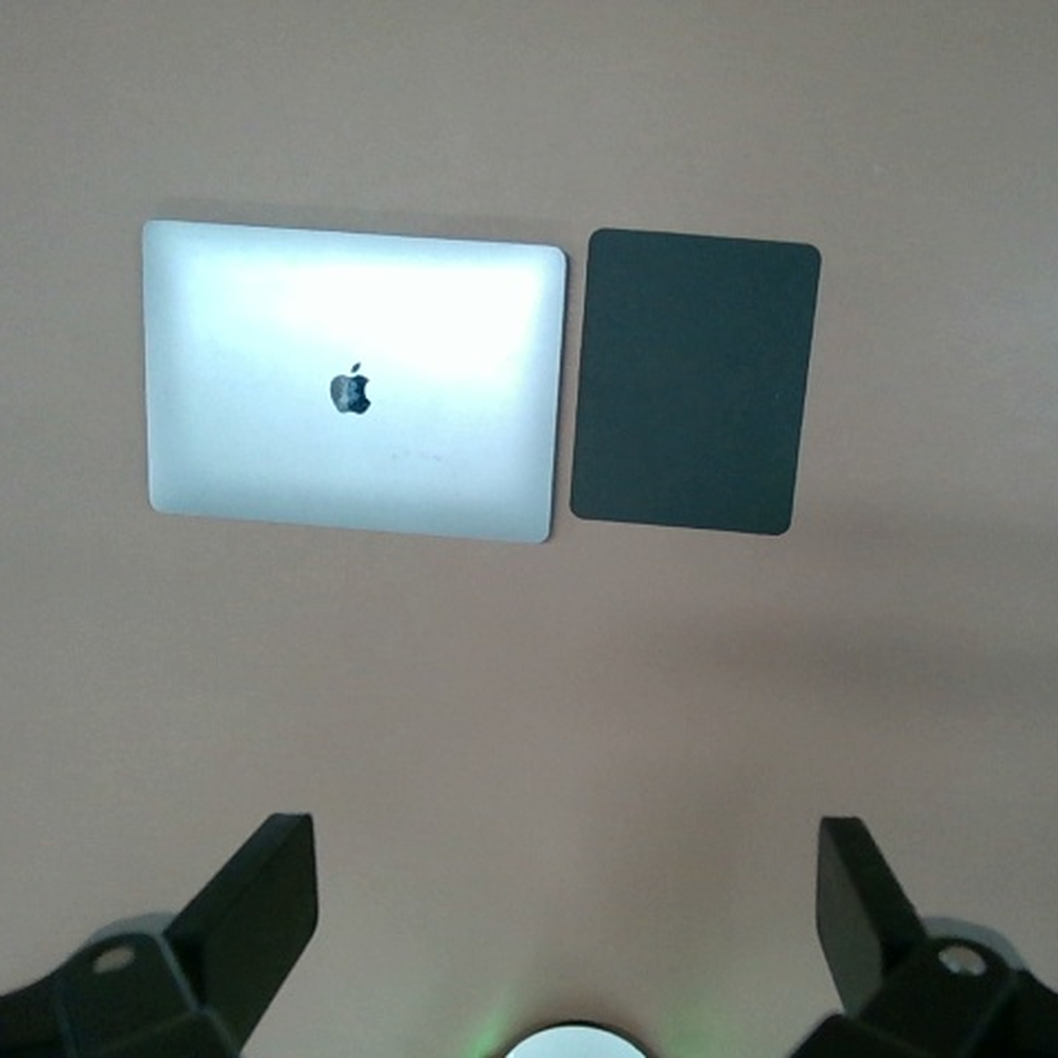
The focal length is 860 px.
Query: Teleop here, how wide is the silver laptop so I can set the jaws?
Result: It measures about 21.2 cm.
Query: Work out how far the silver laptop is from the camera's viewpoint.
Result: Maybe 62.0 cm.
